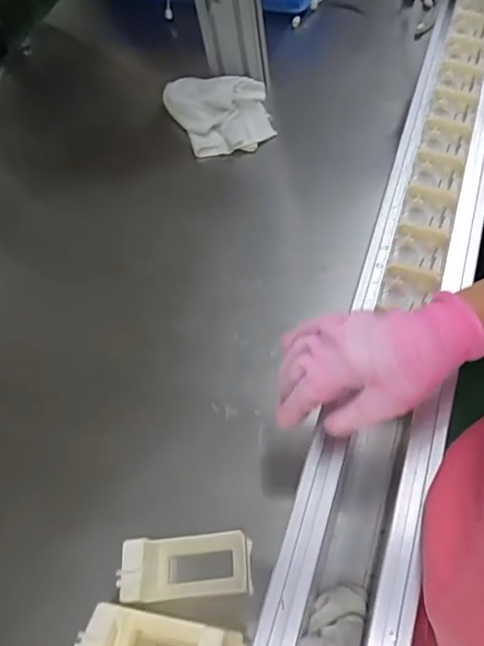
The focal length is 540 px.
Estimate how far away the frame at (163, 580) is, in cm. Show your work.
Edges: (116, 574), (250, 562)
Real size: about 12.0 cm
Size in pixels = sqrt((250 - 116)^2 + (574 - 562)^2) = 135 px
Depth = focal length * real size / size in pixels = 540 * 12.0 / 135 = 48.0 cm
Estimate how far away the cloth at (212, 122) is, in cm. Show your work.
Edges: (170, 115), (270, 116)
Real size: about 14.7 cm
Size in pixels = sqrt((270 - 170)^2 + (116 - 115)^2) = 100 px
Depth = focal length * real size / size in pixels = 540 * 14.7 / 100 = 79.4 cm
